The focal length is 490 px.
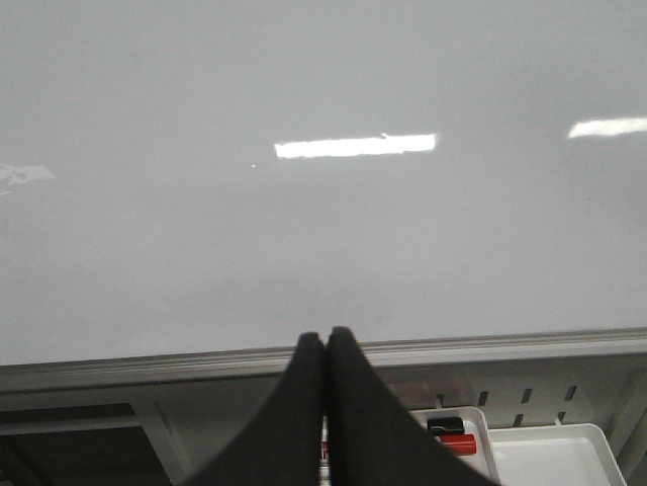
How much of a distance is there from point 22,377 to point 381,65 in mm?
326

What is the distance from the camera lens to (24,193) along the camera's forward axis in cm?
33.4

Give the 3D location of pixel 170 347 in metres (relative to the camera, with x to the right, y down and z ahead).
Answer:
(-0.110, 0.081, 0.349)

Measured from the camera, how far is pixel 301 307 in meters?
0.34

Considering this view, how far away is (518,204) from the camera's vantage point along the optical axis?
33.5 centimetres

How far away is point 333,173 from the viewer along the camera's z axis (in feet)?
1.09

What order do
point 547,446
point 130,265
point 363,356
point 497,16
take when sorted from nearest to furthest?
point 363,356 → point 497,16 → point 130,265 → point 547,446

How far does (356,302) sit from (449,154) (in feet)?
0.39

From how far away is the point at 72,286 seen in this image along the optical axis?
13.48 inches

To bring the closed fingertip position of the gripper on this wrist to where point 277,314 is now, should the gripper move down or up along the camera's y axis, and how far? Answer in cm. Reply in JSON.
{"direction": "down", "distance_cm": 2.5}

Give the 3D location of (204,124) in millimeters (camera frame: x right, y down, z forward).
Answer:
(-81, -71, 327)

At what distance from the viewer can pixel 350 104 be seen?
0.33m

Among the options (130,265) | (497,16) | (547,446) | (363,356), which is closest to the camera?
(363,356)

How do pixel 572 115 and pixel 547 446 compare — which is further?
pixel 547 446

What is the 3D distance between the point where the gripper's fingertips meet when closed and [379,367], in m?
0.24

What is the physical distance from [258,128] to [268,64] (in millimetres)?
41

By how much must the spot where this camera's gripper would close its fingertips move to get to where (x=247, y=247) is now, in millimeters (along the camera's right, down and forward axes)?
(-56, -21, 221)

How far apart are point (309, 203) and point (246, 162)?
5.0 centimetres

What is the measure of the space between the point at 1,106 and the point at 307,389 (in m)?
0.34

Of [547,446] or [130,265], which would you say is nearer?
[130,265]

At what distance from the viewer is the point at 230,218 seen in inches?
13.21

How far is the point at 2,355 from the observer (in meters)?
0.35

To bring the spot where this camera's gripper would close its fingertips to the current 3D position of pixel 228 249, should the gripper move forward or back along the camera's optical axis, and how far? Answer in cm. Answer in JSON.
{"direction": "forward", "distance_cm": 22.1}

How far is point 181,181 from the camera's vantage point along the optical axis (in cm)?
33.2

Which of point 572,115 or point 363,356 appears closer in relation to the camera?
point 363,356

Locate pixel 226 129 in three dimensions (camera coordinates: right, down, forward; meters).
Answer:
(-0.067, -0.068, 0.327)

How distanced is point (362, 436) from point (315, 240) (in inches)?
10.53
